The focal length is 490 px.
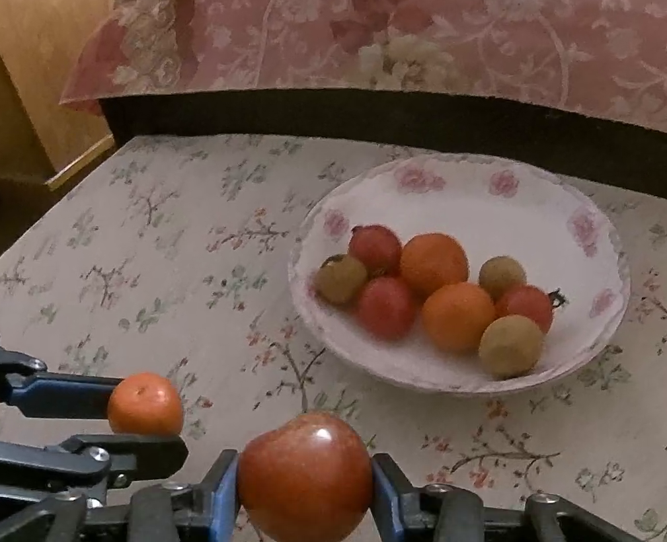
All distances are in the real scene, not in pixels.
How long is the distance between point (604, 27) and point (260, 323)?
11.79 inches

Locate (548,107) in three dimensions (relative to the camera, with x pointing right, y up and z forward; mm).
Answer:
(150, 120, 312)

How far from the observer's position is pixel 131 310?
30.4 centimetres

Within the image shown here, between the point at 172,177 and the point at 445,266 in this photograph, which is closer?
the point at 445,266

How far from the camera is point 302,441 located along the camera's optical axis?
0.125 m

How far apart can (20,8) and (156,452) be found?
2.806 ft

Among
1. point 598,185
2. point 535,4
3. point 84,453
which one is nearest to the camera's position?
point 84,453

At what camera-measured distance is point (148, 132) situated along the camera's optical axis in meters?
0.504

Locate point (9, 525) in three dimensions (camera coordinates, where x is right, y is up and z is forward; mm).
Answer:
(-56, -42, 63)

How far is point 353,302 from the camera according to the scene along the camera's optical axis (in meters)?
0.254

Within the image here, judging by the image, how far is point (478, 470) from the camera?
19.5 centimetres

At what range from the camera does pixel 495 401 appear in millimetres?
220

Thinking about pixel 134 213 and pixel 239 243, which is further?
pixel 134 213

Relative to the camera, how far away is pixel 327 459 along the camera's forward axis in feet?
0.399

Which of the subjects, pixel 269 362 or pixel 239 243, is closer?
pixel 269 362

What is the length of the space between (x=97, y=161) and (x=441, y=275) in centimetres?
85.4

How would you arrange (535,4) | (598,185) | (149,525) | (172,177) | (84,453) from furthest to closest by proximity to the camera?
(172,177) > (598,185) > (535,4) > (84,453) > (149,525)

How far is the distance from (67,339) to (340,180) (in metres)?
0.229

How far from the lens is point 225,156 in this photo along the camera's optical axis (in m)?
0.432

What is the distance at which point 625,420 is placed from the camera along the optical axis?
197 millimetres

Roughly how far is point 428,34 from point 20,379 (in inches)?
13.01

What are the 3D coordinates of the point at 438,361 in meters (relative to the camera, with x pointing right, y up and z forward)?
(0.051, -0.042, 0.230)

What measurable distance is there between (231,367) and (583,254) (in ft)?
0.684
